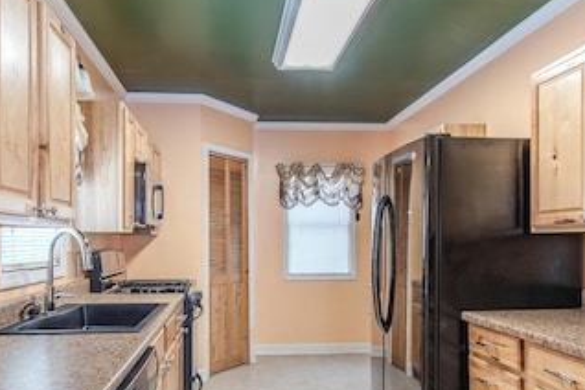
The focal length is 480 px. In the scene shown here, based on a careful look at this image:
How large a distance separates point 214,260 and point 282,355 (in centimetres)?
146

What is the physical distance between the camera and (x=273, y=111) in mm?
5104

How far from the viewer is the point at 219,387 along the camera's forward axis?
4.04m

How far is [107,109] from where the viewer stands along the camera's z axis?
291 centimetres

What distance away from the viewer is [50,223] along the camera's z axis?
6.09 ft

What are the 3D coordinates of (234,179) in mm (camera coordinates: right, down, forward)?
(-628, -136, 5038)

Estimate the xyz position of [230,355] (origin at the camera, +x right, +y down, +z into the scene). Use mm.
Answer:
(-637, 1645, 4660)

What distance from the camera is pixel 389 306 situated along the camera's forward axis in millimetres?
2846

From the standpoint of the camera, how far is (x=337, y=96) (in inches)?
181

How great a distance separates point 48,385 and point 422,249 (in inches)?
73.9

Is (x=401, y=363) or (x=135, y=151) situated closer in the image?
(x=401, y=363)

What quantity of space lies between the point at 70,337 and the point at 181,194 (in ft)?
9.18

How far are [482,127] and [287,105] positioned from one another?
7.29ft

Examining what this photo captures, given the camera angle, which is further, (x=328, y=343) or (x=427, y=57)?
(x=328, y=343)

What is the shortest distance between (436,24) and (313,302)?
3214mm

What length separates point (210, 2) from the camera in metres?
2.78

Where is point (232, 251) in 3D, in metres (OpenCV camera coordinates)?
(-0.64, 0.60, 4.89)

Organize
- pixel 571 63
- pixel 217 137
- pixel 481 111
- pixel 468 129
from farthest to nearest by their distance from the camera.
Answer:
1. pixel 217 137
2. pixel 481 111
3. pixel 468 129
4. pixel 571 63

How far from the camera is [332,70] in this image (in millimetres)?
3877

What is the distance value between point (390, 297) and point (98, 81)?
264cm

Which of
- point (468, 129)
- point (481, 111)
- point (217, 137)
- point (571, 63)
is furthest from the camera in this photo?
point (217, 137)

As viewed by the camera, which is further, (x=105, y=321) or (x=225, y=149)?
(x=225, y=149)

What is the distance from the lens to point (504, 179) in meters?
2.52
